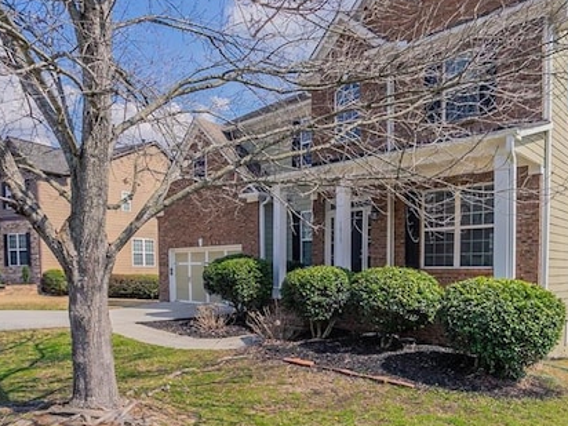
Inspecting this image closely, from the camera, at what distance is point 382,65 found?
424 centimetres

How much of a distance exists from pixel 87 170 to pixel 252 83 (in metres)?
1.98

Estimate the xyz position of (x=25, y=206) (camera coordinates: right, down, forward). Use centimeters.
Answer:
(-256, -7, 506)

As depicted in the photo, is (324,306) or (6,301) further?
(6,301)

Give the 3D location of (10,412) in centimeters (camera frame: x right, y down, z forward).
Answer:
(-294, 218, 553)

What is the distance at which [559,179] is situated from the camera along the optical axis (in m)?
8.79

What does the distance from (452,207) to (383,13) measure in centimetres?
553

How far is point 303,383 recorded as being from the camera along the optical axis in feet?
21.2

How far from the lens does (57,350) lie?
30.0ft

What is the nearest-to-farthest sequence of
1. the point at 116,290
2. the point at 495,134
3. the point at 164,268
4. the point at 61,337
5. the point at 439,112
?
the point at 439,112 < the point at 495,134 < the point at 61,337 < the point at 164,268 < the point at 116,290

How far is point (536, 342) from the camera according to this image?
5.90 metres

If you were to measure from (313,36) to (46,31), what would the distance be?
7.50ft

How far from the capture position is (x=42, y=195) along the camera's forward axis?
78.1 ft

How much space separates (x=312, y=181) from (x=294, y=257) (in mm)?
9104

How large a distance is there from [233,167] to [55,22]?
1998mm

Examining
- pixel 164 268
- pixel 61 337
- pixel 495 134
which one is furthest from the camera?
pixel 164 268

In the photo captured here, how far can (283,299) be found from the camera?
32.5ft

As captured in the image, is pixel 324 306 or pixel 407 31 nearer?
pixel 407 31

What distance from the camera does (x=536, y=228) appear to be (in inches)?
313

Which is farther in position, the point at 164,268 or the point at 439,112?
the point at 164,268

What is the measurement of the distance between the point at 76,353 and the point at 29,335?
21.7ft

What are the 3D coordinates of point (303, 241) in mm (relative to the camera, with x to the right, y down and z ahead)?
(635, 855, 13754)

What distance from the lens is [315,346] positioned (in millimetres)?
8875
